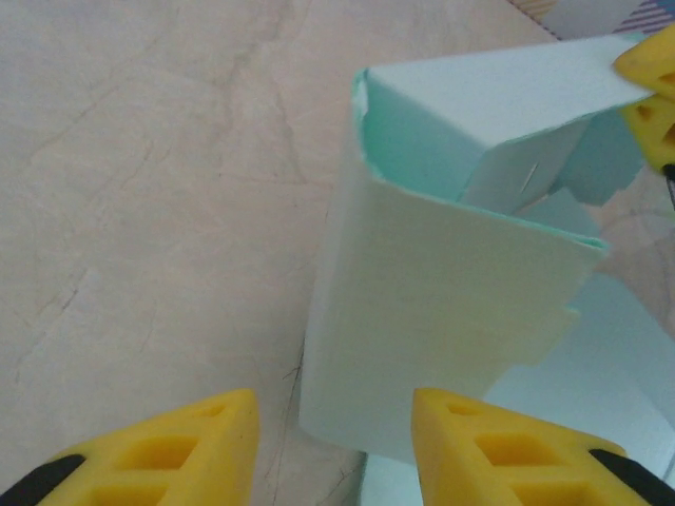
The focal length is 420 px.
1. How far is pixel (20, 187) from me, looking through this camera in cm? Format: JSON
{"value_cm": 15}
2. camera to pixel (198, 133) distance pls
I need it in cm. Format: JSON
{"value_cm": 19}
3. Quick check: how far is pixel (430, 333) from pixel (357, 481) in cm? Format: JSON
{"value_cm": 8}
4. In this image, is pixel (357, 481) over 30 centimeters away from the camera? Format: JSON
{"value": false}
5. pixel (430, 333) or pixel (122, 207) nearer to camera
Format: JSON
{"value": "pixel (430, 333)"}
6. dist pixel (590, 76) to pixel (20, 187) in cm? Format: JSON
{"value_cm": 20}
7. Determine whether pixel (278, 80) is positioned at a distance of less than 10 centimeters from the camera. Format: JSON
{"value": false}
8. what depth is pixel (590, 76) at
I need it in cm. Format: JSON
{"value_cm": 13}
